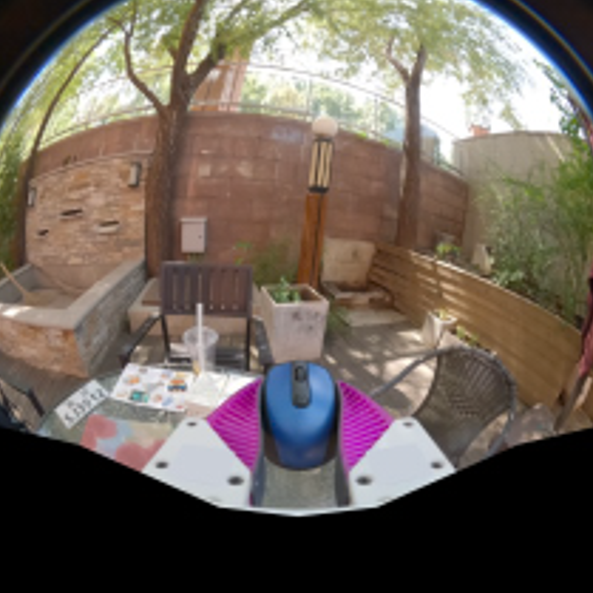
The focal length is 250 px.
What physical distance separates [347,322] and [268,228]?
165.6 centimetres

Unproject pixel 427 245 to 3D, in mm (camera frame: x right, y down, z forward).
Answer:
(2486, -964, 4201)

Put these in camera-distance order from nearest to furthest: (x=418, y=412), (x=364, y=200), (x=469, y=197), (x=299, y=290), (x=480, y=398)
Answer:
(x=480, y=398)
(x=418, y=412)
(x=299, y=290)
(x=364, y=200)
(x=469, y=197)

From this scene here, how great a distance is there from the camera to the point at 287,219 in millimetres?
3346

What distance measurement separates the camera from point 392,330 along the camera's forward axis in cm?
263.2

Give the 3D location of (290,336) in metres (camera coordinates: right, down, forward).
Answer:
(-0.042, 0.292, 1.816)

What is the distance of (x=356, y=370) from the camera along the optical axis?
74.45 inches

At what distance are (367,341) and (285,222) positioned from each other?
197.2 centimetres

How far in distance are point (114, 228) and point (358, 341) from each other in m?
3.21

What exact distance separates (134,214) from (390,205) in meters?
3.79

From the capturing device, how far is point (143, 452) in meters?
0.33

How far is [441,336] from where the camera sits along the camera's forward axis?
2.22 meters

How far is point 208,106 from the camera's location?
2.47 m

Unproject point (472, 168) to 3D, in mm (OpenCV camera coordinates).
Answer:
(3918, -2819, 3881)

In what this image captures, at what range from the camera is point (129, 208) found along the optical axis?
7.975ft

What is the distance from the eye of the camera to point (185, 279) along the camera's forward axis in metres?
1.13

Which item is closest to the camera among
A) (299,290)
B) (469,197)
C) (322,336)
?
(322,336)

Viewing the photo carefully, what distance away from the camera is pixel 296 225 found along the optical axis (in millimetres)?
3405

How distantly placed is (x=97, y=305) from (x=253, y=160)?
256.6 centimetres

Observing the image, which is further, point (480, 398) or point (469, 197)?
point (469, 197)

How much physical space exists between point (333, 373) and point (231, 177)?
2.66 metres

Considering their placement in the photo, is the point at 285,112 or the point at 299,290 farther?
the point at 285,112

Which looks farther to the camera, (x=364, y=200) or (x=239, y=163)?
(x=364, y=200)
